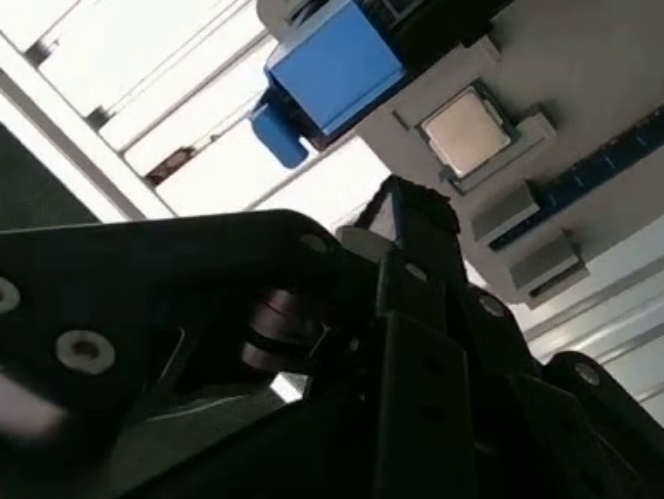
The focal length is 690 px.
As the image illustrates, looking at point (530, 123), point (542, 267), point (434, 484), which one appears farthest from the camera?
point (542, 267)

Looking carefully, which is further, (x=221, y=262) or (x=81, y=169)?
(x=81, y=169)

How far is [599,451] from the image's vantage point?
0.090 meters

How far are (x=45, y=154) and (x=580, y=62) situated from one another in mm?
269

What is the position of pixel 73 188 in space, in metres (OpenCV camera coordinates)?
(-0.137, -0.032, 0.368)

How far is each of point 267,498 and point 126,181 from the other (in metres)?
0.318

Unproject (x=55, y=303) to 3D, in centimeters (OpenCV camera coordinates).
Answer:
(-3.3, 0.6, 8.2)

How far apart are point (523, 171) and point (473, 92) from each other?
49mm

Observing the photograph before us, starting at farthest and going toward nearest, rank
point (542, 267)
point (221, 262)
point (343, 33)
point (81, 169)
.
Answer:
1. point (81, 169)
2. point (542, 267)
3. point (343, 33)
4. point (221, 262)

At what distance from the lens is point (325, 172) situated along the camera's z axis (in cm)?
35.4

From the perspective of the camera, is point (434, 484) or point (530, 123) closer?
point (434, 484)

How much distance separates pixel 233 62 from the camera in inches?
13.06

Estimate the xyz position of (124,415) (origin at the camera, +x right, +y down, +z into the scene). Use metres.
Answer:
(-0.023, 0.018, 0.076)

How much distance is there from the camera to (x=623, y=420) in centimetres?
10.9

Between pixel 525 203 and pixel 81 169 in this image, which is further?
pixel 81 169

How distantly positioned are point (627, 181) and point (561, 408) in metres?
0.270

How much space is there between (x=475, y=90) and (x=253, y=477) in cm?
27.3

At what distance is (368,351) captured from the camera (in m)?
0.097

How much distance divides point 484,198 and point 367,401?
26.7cm

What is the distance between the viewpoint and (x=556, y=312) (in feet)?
1.258

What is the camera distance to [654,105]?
31.5cm

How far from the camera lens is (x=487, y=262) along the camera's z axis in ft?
1.187

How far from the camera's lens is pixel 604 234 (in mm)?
349
